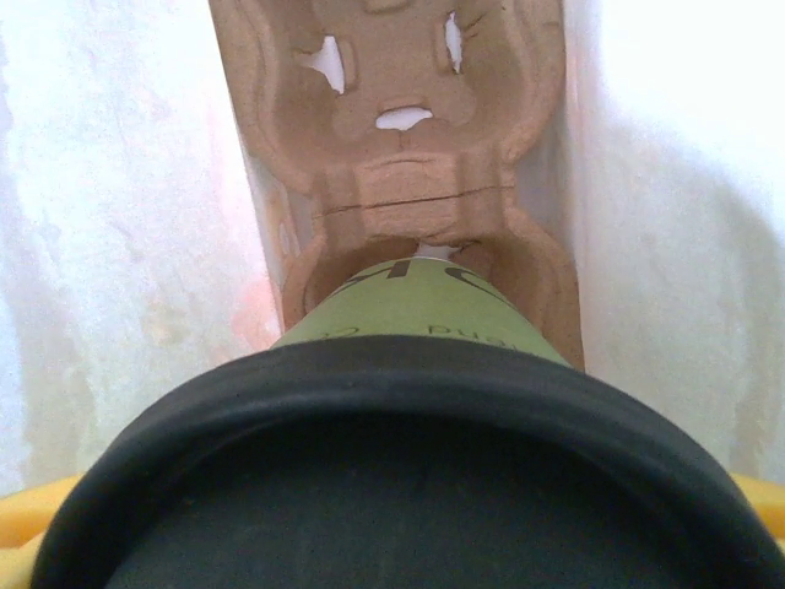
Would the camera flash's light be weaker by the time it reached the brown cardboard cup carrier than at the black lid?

Yes.

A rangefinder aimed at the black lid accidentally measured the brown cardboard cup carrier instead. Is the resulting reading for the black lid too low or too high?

Too high.

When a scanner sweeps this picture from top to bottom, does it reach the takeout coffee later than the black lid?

No.

